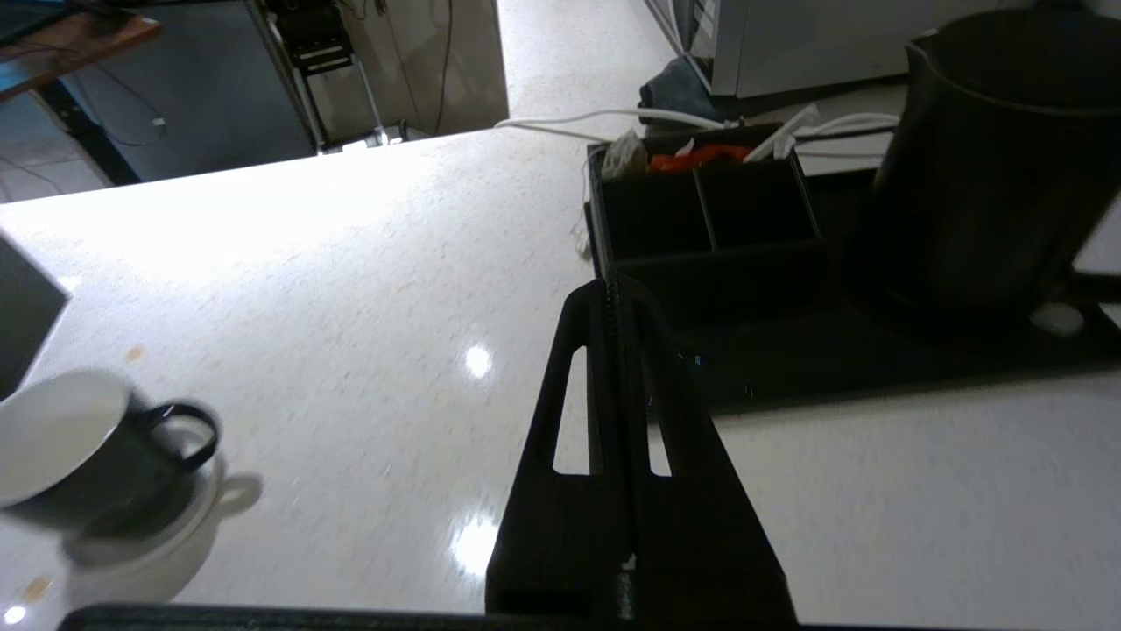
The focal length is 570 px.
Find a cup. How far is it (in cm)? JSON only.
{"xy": [91, 467], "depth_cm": 31.1}
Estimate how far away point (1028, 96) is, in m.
0.29
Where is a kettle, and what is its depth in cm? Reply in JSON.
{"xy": [998, 178], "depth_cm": 31.1}
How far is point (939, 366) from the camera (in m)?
0.38
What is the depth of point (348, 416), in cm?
42.2
